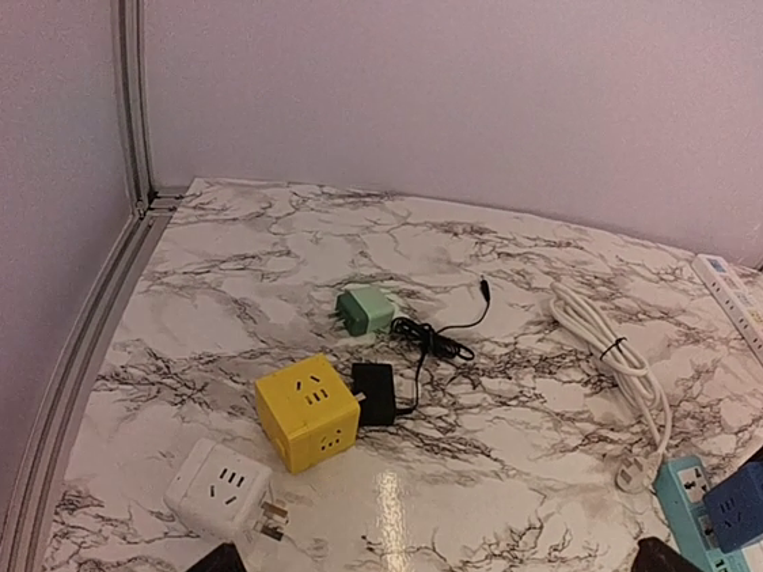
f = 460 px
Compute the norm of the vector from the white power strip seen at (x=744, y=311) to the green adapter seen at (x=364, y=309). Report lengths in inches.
My estimate is 23.5 in.

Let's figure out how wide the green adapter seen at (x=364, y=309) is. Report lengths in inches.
1.9 in

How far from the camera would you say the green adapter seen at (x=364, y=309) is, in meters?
About 0.431 m from the camera.

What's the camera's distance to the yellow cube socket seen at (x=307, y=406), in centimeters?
Around 31.2 cm.

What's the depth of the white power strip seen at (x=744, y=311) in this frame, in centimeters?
The white power strip seen at (x=744, y=311) sits about 62.3 cm away.

